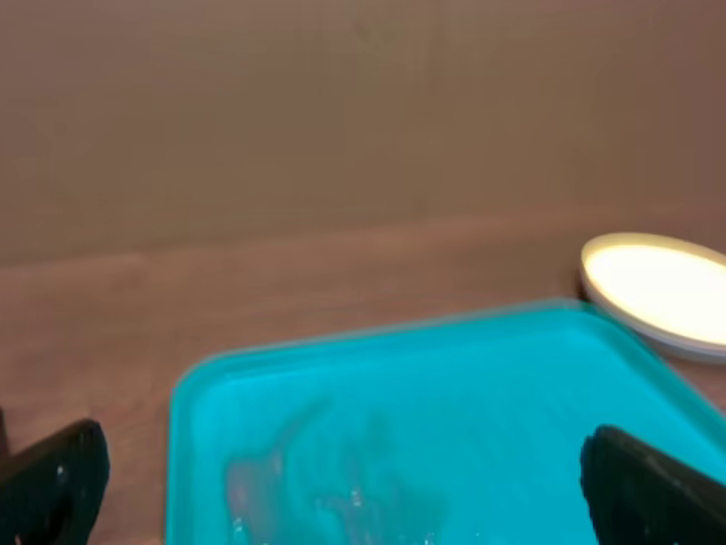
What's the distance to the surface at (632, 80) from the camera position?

69.8 cm

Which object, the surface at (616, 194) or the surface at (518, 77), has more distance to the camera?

the surface at (616, 194)

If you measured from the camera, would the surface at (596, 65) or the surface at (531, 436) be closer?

the surface at (531, 436)

